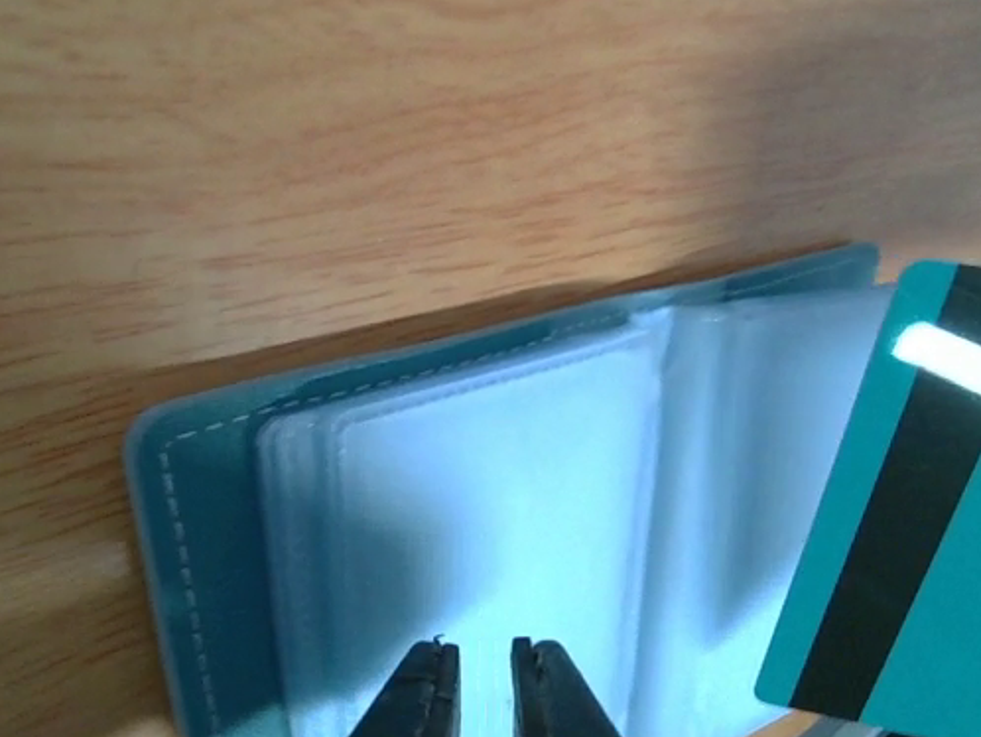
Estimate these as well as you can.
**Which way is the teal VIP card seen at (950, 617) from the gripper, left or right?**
Right.

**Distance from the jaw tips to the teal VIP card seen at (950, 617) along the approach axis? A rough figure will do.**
Roughly 3 cm.

